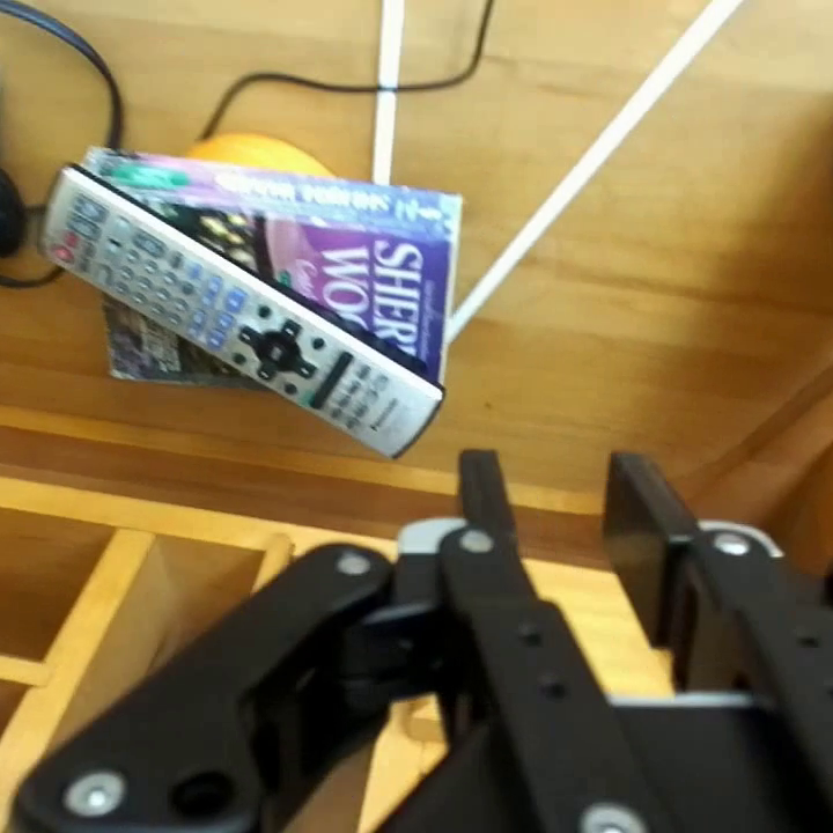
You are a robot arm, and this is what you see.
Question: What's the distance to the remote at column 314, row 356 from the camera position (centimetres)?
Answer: 38.9

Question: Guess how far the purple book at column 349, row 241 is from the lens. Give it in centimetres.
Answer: 37.0

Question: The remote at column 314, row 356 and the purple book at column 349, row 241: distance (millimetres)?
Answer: 55

